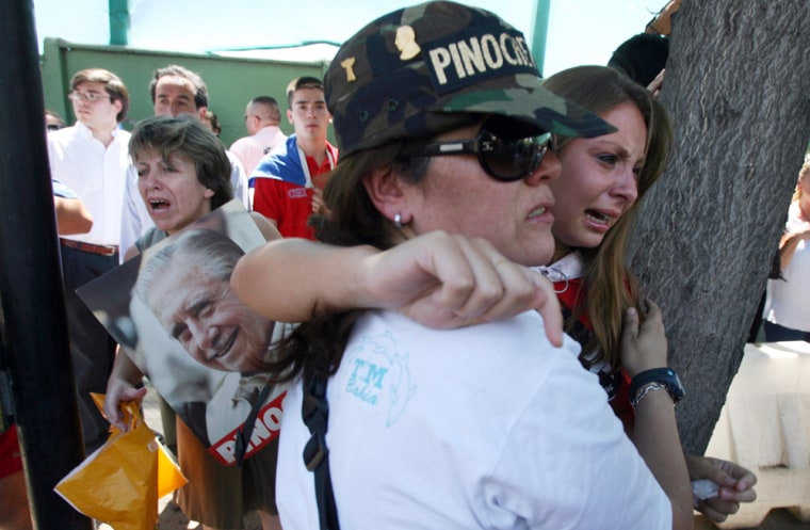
**For this photo, is the printed photo of pinochet or the man wearing eyeglasses closer to the camera?**
printed photo of pinochet

